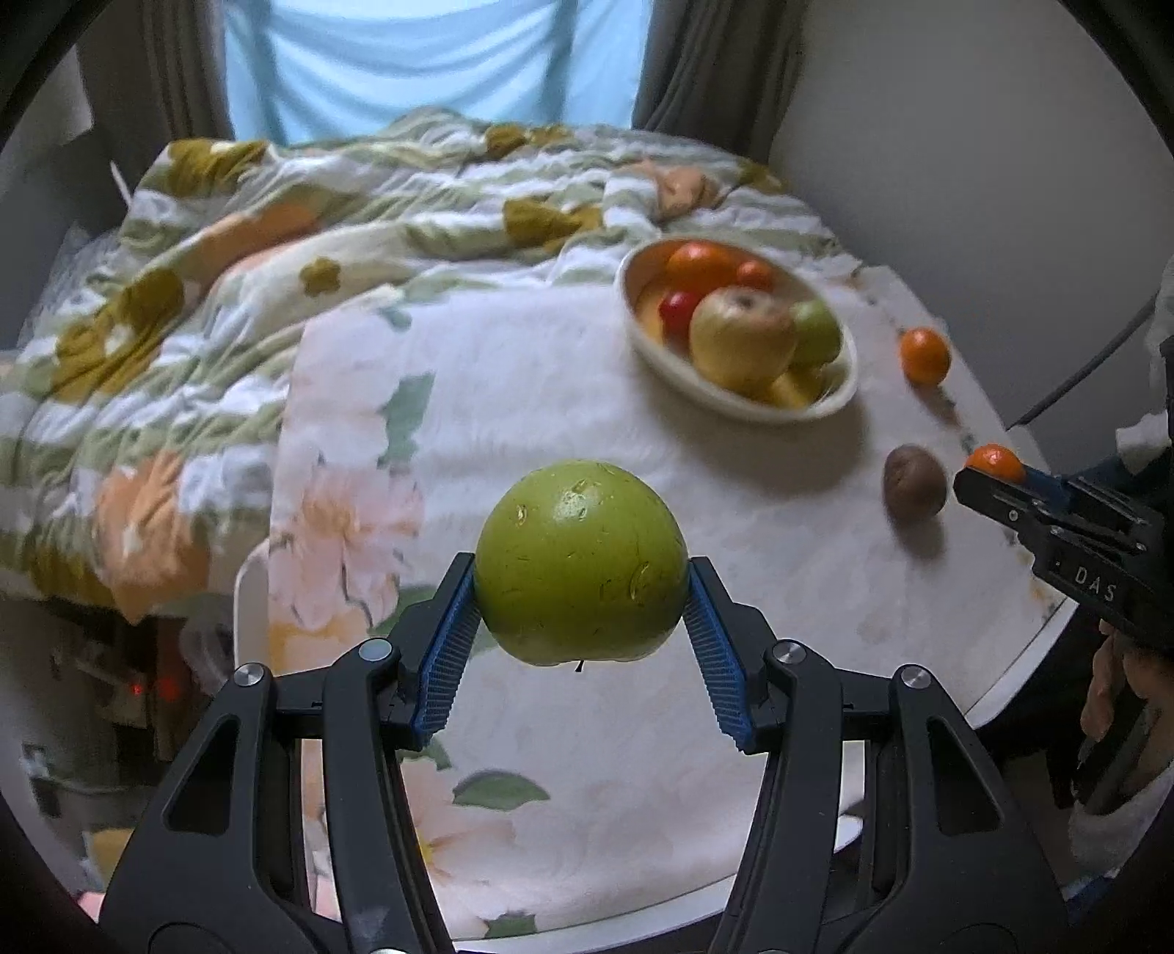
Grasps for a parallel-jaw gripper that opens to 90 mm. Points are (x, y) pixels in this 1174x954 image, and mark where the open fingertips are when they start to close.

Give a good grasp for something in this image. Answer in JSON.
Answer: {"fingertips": [[864, 467], [944, 520]]}

